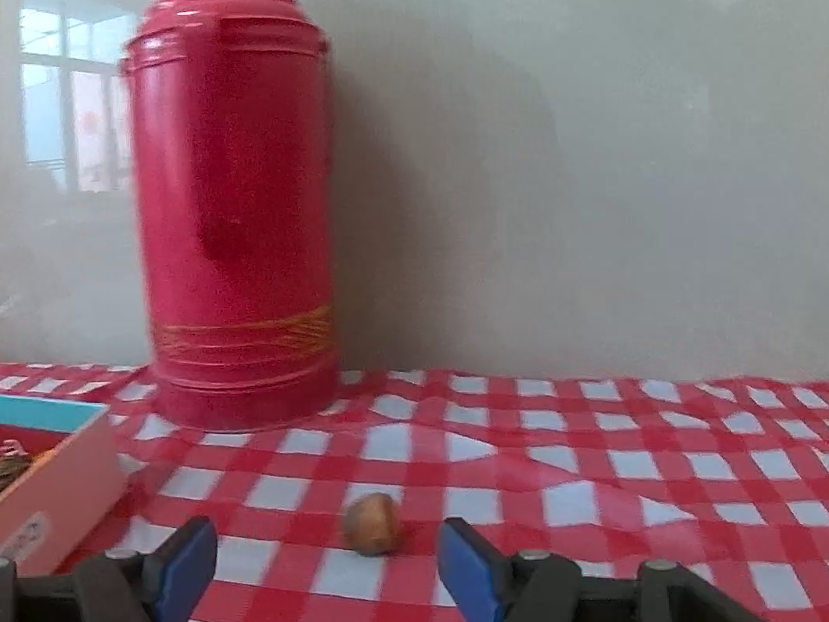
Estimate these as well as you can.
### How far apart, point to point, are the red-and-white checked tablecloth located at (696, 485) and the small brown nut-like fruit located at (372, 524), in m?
0.208m

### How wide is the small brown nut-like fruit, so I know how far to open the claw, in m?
0.029m

